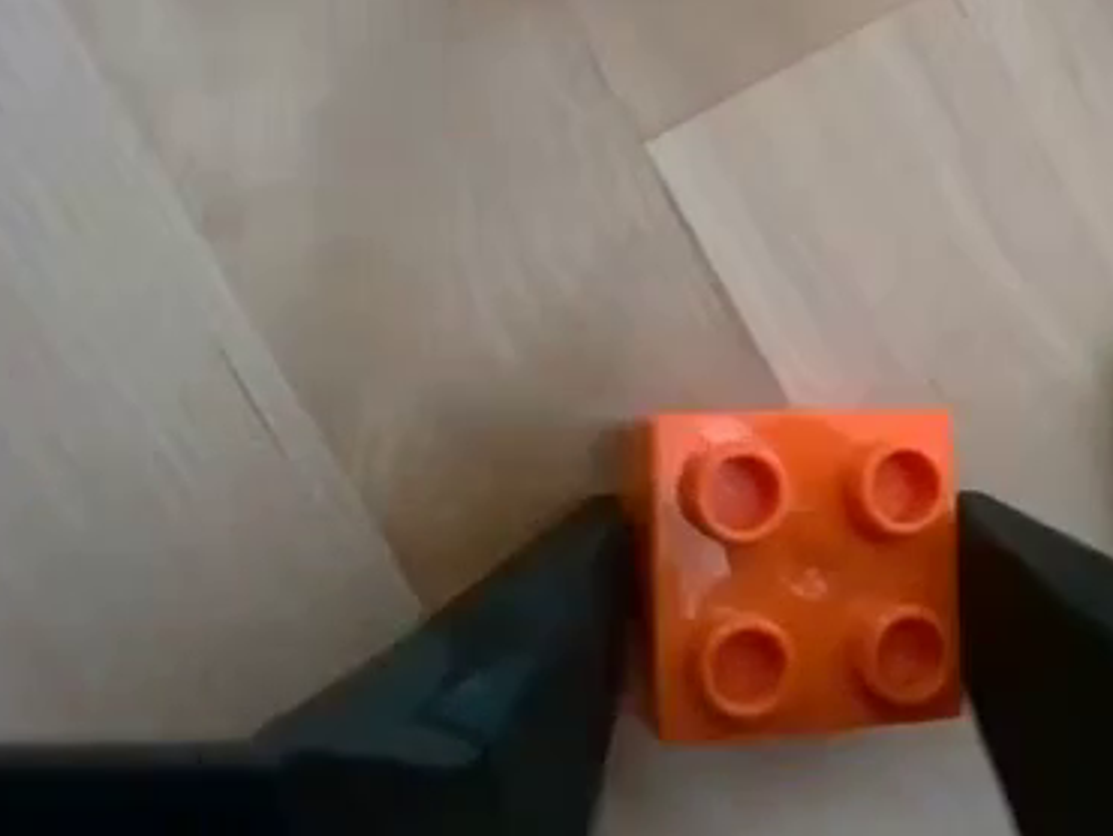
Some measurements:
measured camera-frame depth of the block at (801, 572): 9.5 centimetres
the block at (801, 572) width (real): 3.2 centimetres
